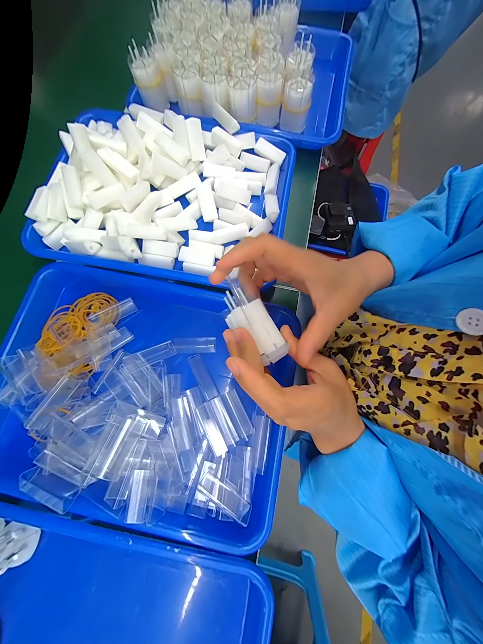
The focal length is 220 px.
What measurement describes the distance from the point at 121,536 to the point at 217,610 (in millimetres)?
122

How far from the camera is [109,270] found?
0.900 feet

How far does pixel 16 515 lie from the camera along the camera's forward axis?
21.4 cm

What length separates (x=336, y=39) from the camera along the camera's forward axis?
37.8 cm

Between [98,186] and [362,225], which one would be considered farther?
[98,186]

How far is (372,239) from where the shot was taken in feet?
0.801

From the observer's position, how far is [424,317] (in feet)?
0.616

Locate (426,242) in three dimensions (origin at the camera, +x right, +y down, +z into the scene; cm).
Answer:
(19.1, -8.3, 22.8)

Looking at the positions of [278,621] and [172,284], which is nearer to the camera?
[172,284]

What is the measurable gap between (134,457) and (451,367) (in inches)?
11.37

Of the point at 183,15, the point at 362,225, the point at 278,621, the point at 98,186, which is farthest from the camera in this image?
the point at 278,621

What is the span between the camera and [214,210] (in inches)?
11.84

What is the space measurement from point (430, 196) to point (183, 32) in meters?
0.421

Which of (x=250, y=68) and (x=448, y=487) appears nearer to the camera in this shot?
(x=448, y=487)

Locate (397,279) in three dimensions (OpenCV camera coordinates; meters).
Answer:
(0.161, -0.044, 0.228)

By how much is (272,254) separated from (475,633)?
0.289m

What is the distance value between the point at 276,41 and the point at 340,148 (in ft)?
4.244

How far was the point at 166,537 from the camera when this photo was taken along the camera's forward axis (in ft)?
0.680

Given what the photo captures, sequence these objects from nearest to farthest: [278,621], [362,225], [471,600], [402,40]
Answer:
1. [471,600]
2. [362,225]
3. [402,40]
4. [278,621]

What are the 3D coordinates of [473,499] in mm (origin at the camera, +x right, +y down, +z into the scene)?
(145, 111, 138)

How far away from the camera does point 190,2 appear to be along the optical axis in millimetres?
341

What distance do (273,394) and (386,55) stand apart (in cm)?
111.2

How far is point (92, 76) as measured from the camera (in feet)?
2.427
